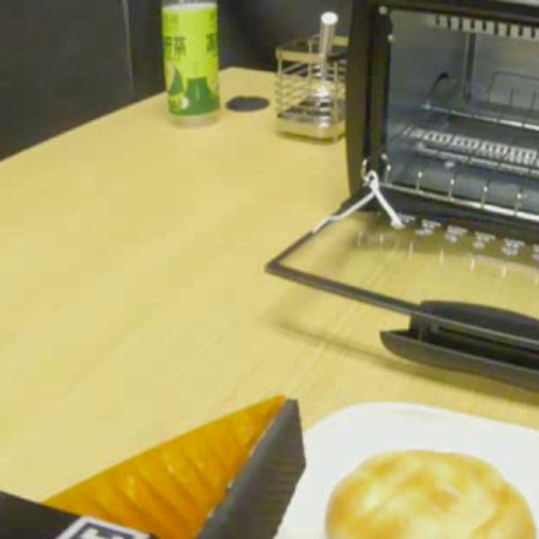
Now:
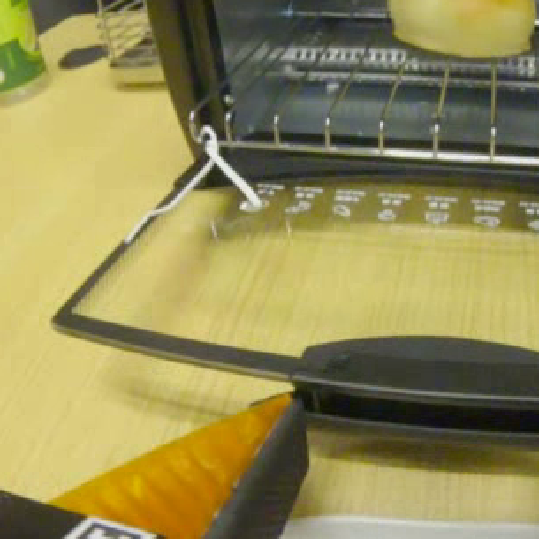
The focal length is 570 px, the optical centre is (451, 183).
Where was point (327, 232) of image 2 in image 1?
[435, 253]
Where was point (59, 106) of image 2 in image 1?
[226, 138]
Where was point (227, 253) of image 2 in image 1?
[364, 256]
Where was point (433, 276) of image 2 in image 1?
[498, 291]
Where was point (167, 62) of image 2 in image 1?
[348, 126]
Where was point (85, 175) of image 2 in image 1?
[257, 192]
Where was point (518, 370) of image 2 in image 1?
[535, 330]
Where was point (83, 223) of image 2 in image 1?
[256, 222]
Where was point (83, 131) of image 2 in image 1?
[246, 161]
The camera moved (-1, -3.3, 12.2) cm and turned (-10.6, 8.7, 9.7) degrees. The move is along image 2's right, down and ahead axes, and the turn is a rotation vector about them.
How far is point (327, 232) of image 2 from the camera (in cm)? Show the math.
Match in image 1: (435, 253)
Lens distortion: too large to triangulate
Depth by eye ≈ 24.4 cm
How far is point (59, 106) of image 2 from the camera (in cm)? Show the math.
Match in image 1: (226, 138)
Lens distortion: too large to triangulate
Depth by eye ≈ 35.7 cm
